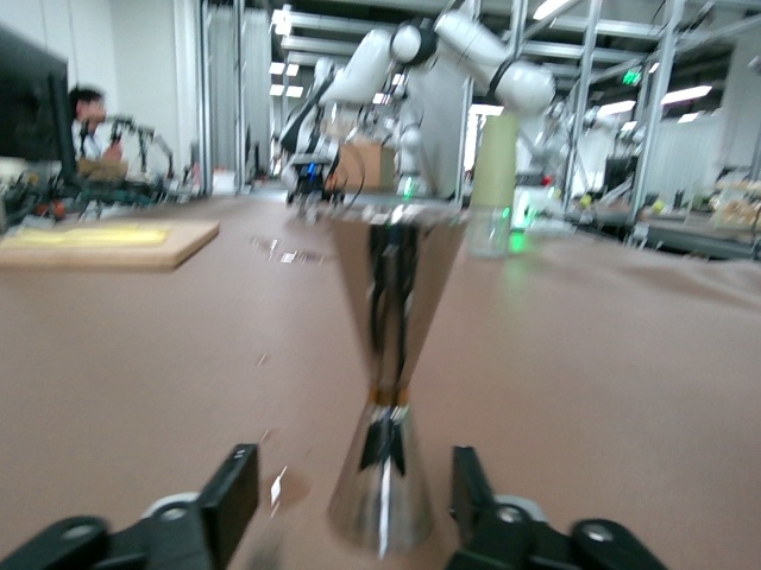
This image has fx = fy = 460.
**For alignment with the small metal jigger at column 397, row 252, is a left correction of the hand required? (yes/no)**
No

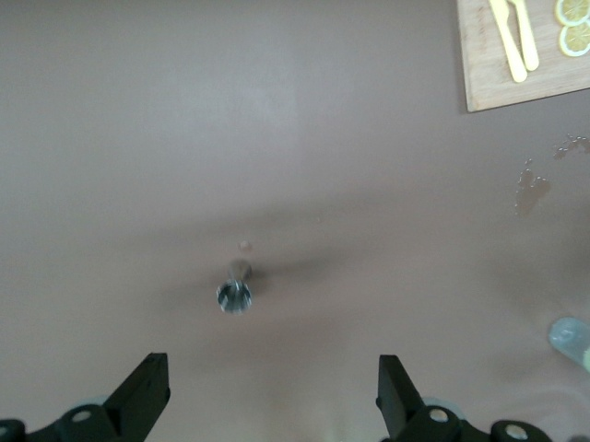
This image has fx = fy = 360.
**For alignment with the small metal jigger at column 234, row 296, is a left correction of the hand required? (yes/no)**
Yes

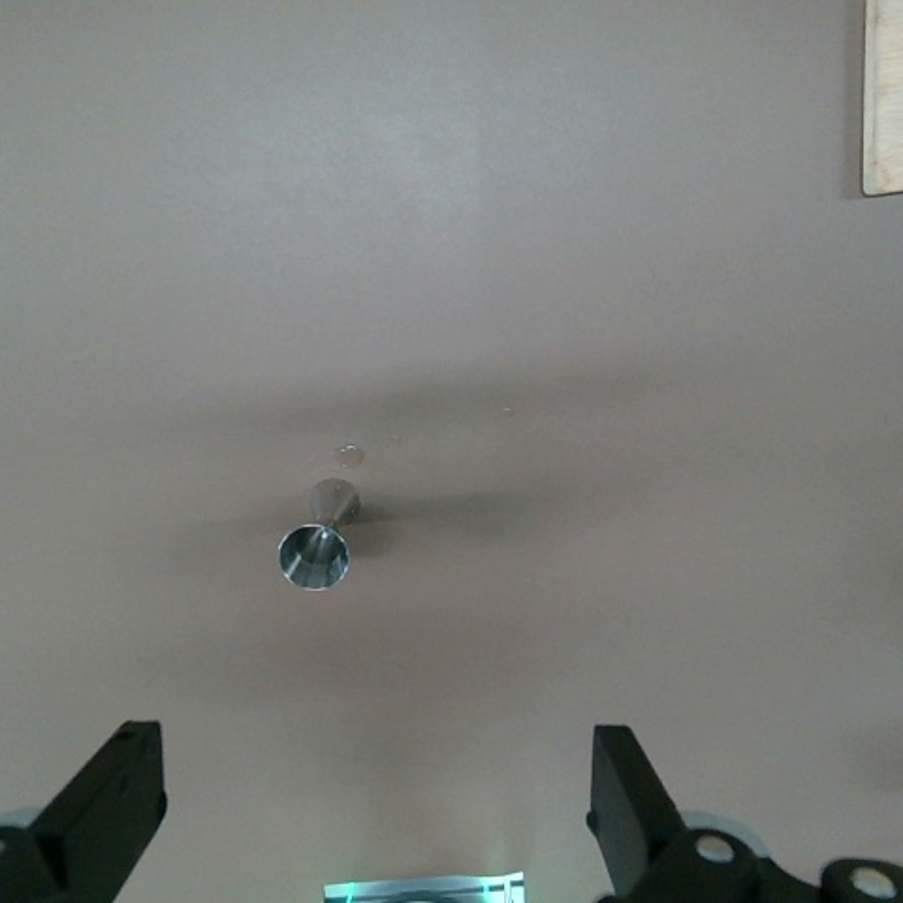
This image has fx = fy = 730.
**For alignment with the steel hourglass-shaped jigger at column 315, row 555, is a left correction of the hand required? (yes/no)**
Yes

